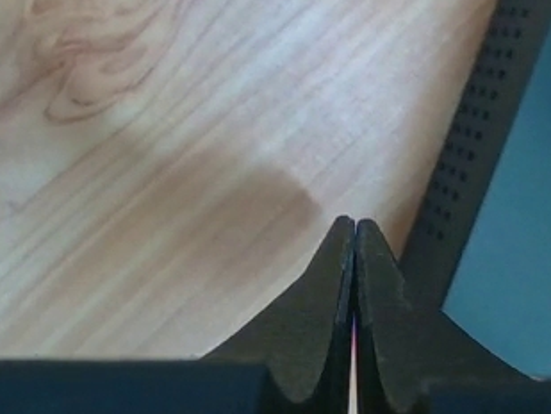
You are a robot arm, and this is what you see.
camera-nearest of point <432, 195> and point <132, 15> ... point <132, 15>
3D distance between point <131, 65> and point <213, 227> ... 4.0 cm
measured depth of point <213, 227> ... 16.1 cm
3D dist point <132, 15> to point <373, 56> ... 5.4 cm
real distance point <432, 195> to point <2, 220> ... 9.5 cm
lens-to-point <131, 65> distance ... 14.7 cm
